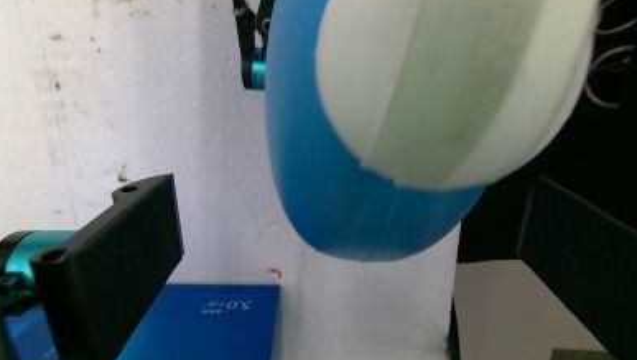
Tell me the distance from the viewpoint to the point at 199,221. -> 27.1 cm
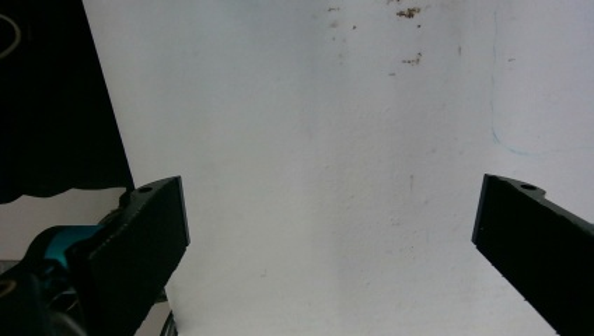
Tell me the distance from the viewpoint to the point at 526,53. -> 22.4 cm
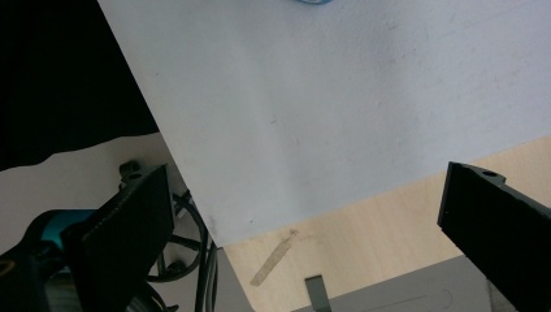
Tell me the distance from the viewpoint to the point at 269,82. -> 24.8 cm
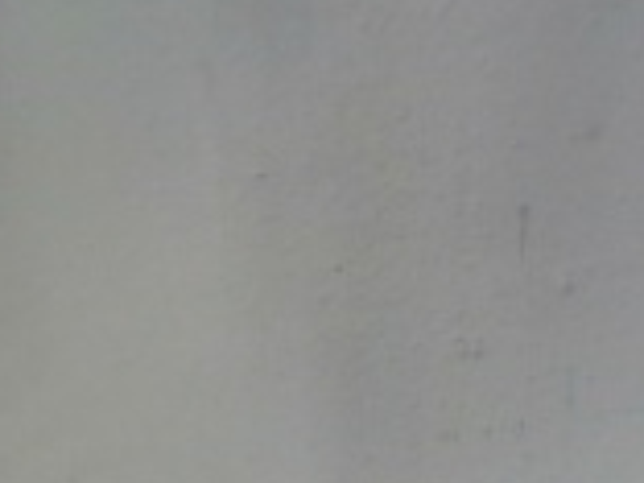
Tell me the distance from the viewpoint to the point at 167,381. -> 26.5 cm
